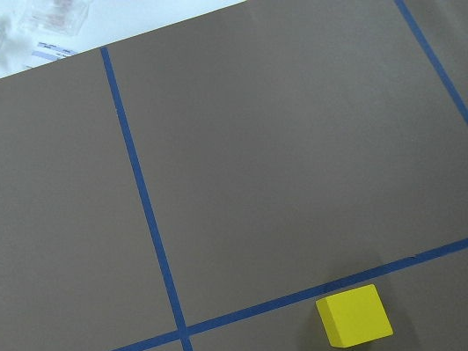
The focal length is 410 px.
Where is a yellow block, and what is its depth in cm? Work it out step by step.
Location: (354, 316)
Edges: (347, 291), (361, 342)
Apparent size = √((361 - 347)² + (342 - 291)²) = 53 px
Actual size ≈ 4.8 cm
Depth = focal length · actual size / apparent size = 410 · 4.8 / 53 = 37.1 cm
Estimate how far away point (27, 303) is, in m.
0.479
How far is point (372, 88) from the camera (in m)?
0.514
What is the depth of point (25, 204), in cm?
51.5
